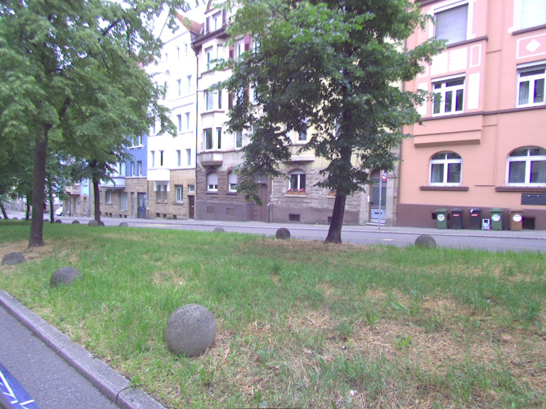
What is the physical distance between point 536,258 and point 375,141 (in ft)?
11.0

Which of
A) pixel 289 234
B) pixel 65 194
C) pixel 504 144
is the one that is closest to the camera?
pixel 289 234

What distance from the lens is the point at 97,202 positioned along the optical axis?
1663 inches

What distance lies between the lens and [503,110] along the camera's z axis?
1465 centimetres

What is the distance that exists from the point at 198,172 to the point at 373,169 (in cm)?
1674

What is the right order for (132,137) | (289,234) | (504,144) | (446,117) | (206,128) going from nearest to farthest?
(289,234) → (504,144) → (446,117) → (206,128) → (132,137)

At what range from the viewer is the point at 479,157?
50.1ft

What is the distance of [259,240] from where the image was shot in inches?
285

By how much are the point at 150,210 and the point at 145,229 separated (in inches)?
1009

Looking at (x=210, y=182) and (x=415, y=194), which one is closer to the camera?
(x=415, y=194)

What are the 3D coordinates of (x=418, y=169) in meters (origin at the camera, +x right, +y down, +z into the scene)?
(7.19, -1.71, 16.96)

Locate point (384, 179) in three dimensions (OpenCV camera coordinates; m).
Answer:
(5.88, -1.30, 18.02)

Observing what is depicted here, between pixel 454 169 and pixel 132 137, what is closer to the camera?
pixel 454 169

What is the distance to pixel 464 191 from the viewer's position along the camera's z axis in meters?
15.7

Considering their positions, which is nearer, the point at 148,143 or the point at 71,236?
the point at 71,236

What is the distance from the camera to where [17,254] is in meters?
6.34

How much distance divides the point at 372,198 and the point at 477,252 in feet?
36.8

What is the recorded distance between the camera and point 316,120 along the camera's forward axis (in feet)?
24.1

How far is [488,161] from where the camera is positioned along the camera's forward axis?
15.0 m

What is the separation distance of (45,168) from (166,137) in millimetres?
10239

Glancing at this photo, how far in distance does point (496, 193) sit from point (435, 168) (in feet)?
9.07

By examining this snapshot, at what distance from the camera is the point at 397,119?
681 cm

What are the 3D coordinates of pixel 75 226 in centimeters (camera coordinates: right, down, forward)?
(-655, 72, 1122)
